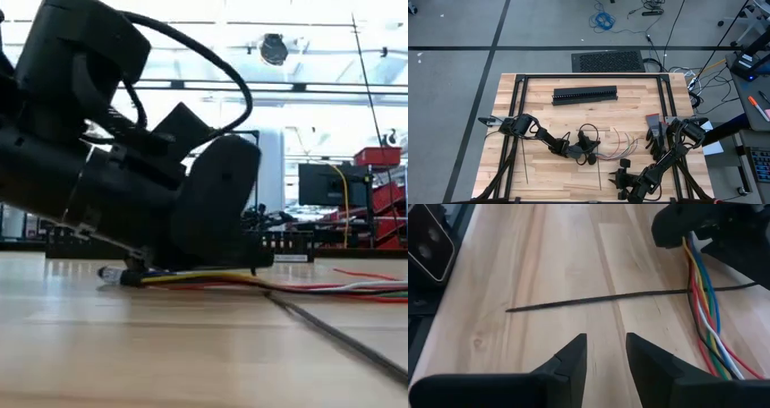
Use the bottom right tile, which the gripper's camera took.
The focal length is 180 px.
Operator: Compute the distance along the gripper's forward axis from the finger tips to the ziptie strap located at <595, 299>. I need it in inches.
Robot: 2.2
